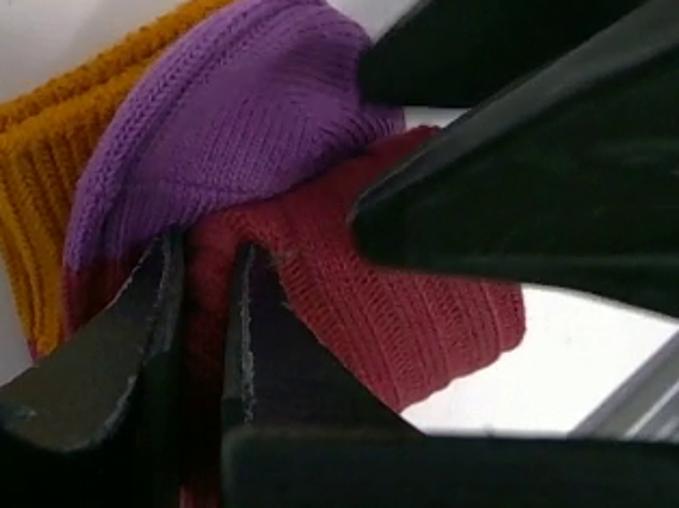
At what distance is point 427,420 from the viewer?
231mm

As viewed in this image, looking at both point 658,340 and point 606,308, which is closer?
point 606,308

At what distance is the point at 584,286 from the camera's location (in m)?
0.12

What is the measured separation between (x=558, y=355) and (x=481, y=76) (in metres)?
0.14

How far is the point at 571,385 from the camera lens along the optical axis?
10.78 inches

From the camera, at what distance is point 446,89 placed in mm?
150

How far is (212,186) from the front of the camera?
0.475ft

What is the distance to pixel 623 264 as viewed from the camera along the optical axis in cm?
12.0

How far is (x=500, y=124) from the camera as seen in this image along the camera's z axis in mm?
107

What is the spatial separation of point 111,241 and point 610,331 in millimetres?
192

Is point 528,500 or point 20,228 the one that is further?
point 20,228

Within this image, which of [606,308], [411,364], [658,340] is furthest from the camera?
[658,340]

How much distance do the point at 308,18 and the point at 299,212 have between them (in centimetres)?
3.5

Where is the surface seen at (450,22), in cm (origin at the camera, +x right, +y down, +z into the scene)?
(1.8, -3.8, 14.0)

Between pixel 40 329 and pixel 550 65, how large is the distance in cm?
9.4

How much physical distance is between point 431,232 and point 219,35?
51mm

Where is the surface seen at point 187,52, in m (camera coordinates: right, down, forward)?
(-0.025, -0.033, 0.136)

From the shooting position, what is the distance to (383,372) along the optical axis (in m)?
0.16

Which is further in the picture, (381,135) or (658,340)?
(658,340)

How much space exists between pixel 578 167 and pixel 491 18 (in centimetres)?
4.1

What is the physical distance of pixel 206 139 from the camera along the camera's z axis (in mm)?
143

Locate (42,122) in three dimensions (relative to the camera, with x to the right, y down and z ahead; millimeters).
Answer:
(-51, -22, 139)

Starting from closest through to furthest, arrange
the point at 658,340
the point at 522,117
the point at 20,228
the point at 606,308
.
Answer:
the point at 522,117 → the point at 20,228 → the point at 606,308 → the point at 658,340
